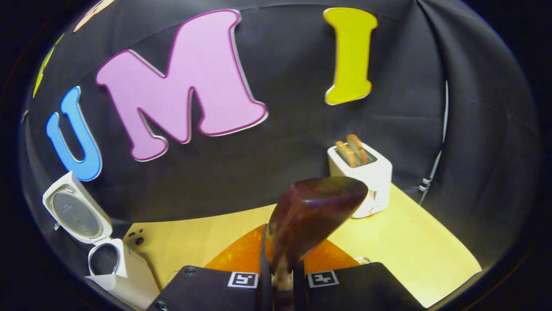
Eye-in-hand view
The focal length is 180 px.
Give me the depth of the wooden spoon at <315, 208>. Approx. 58 mm
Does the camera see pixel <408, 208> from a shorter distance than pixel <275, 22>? No
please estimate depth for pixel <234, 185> Approx. 486 mm
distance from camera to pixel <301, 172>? Approx. 524 mm
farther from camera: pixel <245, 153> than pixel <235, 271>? Yes
